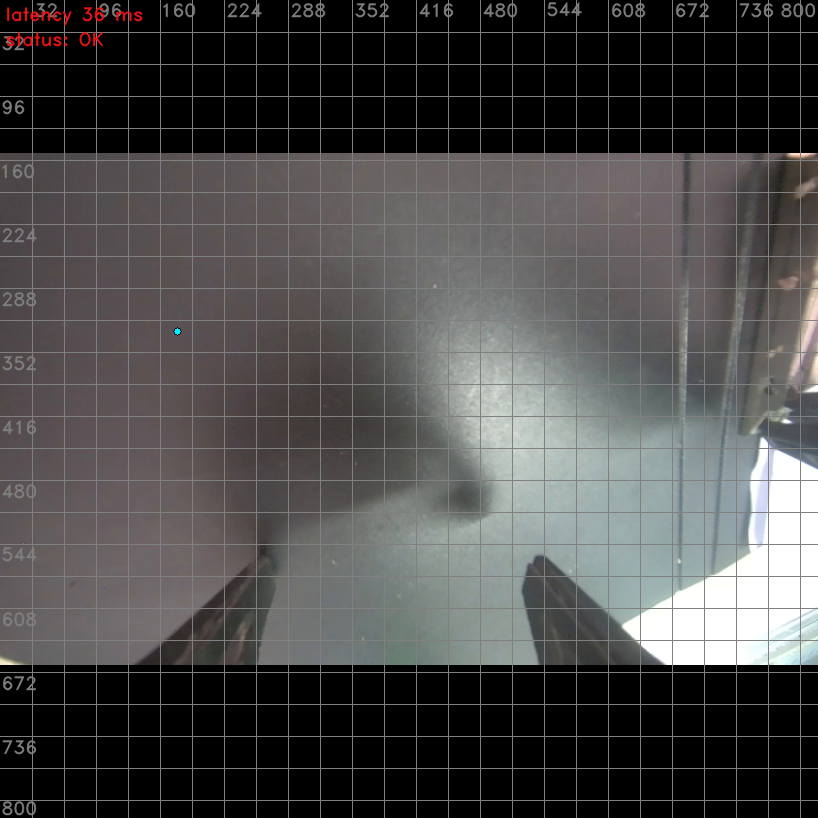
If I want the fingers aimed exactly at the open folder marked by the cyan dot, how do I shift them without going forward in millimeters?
left 48mm, up 74mm
